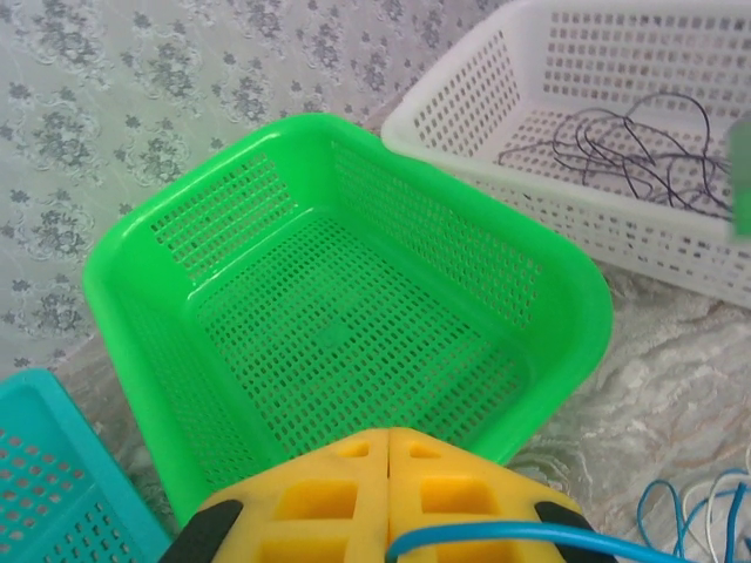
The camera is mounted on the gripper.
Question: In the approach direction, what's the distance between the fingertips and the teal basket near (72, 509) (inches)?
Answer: ~6.7 in.

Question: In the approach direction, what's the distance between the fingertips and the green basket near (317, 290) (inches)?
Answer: ~12.4 in.

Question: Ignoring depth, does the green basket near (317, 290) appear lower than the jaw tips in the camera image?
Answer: No.

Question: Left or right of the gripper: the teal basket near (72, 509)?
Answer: Left.

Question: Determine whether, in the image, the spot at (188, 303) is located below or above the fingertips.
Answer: Above.

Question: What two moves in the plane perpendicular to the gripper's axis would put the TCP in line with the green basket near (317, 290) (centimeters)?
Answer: Left 6.4 cm; down 12.0 cm.

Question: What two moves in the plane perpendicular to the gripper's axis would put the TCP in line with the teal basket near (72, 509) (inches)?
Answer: Left 9.5 in; down 9.3 in.

